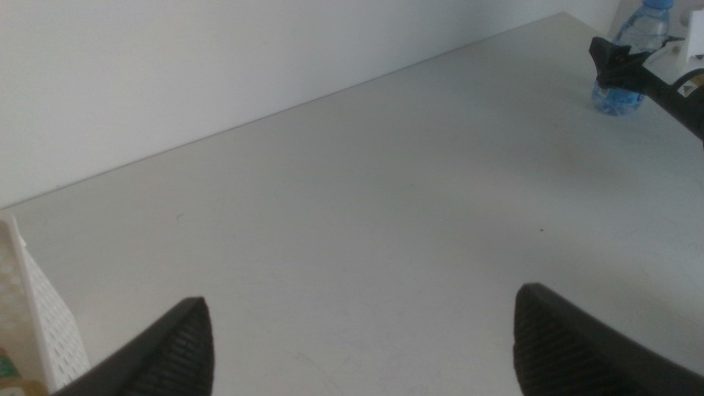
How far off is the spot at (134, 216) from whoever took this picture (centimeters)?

~58.8 cm

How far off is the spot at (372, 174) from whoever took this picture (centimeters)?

~61.9 cm

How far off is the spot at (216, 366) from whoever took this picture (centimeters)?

~45.9 cm

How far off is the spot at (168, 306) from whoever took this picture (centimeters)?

~50.4 cm

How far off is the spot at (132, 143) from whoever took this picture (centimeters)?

~63.5 cm

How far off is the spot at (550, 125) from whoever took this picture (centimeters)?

~66.7 cm

